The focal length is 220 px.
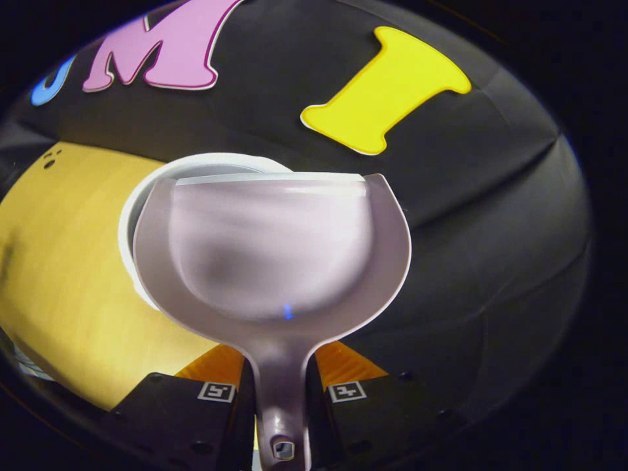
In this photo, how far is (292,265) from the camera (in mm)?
154

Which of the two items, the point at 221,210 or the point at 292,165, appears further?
the point at 292,165

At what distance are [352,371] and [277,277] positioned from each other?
92 mm

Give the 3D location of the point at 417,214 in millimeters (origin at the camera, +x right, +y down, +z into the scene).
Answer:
(295, -66, 537)

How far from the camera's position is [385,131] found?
329 millimetres

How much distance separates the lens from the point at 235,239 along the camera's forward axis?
151mm

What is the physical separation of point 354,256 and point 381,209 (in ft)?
0.159

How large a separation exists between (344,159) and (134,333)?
2.028ft

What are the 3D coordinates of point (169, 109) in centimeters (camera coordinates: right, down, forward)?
(-26.8, -29.1, 26.4)

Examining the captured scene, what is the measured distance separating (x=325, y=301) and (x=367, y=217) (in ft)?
0.269

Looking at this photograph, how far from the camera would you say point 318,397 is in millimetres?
64

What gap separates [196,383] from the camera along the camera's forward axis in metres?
0.055

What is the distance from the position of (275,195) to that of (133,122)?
46.7 cm

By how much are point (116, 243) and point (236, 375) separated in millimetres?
456

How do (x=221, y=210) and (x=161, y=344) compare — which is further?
(x=161, y=344)

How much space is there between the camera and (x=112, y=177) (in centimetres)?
34.5

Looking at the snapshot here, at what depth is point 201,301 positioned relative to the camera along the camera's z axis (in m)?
0.129

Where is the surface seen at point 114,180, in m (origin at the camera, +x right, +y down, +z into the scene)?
(-0.519, -0.176, 0.345)

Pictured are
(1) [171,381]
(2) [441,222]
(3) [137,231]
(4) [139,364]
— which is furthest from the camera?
(2) [441,222]

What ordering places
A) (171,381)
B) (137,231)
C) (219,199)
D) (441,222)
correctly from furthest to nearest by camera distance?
1. (441,222)
2. (219,199)
3. (137,231)
4. (171,381)

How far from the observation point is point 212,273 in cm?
14.0

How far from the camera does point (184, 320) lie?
9.9 centimetres

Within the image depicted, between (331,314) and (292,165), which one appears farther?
(292,165)
